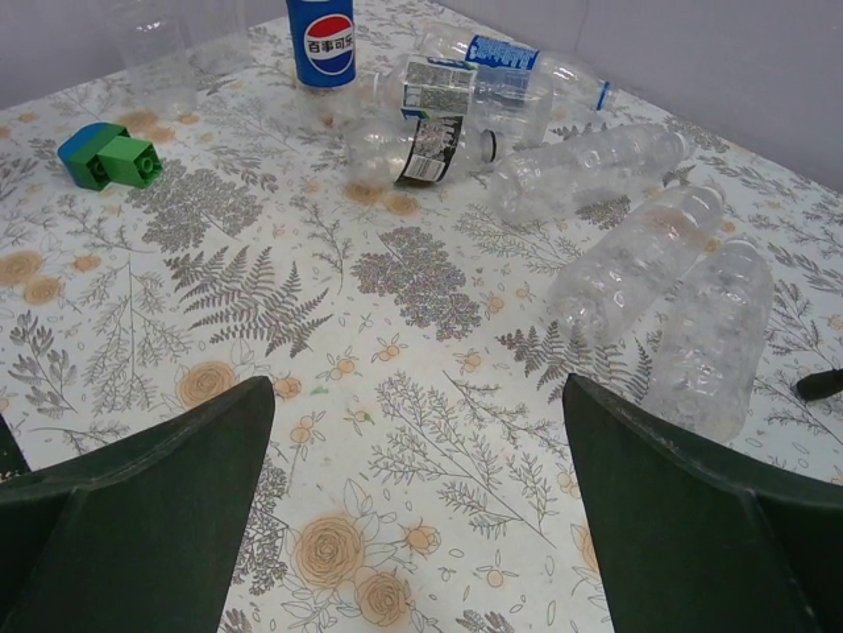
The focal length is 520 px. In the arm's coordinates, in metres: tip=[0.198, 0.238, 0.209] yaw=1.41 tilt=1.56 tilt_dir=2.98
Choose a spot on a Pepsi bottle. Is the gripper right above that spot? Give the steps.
Pepsi bottle: at (320, 23)
Where the gripper would land: (411, 568)
Error right in the image ≈ -0.086 m
Error up in the image ≈ 0.402 m
Image right, in the arm's axes = (cos(yaw), sin(yaw)) = (cos(1.41), sin(1.41)) = (0.160, 0.987)
Image up, in the arm's axes = (-sin(yaw), cos(yaw)) = (-0.987, 0.160)
Move = error right × image right + error up × image up = -0.086 × (0.160, 0.987) + 0.402 × (-0.987, 0.160) = (-0.411, -0.021) m
New position = tip + move = (0.198, 0.238) + (-0.411, -0.021) = (-0.213, 0.217) m
Distance to move = √((-0.411)² + (-0.021)²) = 0.412 m
Lined up (within 0.02 m)? 0.412 ≥ 0.02, so no
